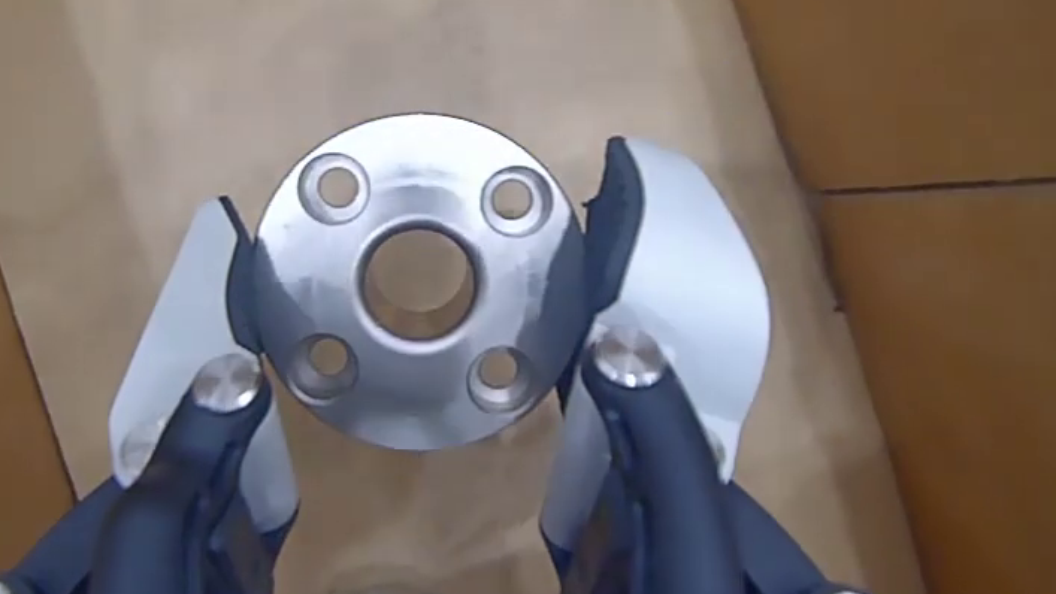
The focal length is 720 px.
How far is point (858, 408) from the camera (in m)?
0.190
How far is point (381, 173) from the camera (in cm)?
11.6
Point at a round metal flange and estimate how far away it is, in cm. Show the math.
Location: (442, 373)
Edges: (412, 116), (426, 450)
Span in the image = √((426 − 412)² + (450 − 116)²) = 334 px
True span ≈ 5.4 cm
Distance = focal length × true span / span in the image = 720 × 5.4 / 334 = 11.6 cm
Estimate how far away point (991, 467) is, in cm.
14.4
